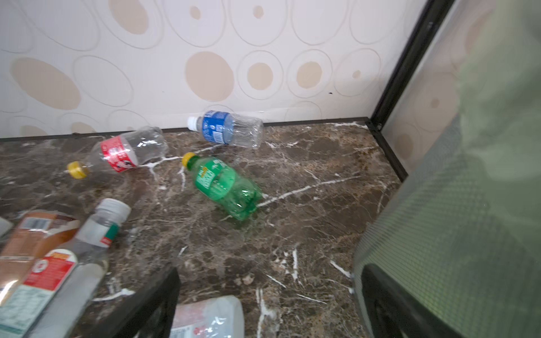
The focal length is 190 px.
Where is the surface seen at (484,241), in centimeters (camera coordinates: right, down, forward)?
(10.8, 3.5, 9.5)

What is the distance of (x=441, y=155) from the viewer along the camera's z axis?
13.4cm

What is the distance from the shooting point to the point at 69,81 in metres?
0.397

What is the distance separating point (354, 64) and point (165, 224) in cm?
48.4

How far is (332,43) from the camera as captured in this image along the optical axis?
0.386 metres

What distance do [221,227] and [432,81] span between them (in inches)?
18.89

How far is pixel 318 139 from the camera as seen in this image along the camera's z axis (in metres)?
0.440

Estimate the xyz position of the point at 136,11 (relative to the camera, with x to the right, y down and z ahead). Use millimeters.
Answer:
(-231, -251, 326)

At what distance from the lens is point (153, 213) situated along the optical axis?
12.91 inches

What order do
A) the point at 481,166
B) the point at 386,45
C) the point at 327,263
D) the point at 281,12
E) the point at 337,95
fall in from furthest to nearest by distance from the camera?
the point at 337,95
the point at 386,45
the point at 281,12
the point at 327,263
the point at 481,166

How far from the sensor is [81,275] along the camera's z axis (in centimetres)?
26.0

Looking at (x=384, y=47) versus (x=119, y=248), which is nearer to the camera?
(x=119, y=248)

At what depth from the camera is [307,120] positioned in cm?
51.5

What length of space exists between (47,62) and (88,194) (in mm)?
258

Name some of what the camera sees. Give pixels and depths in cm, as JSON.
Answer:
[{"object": "bin wall", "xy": [454, 234], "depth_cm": 11.3}, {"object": "green bottle", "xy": [225, 184], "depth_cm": 29.6}]

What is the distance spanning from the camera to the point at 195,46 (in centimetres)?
37.3

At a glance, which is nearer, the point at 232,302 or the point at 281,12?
the point at 232,302

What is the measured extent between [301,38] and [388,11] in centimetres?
16.5
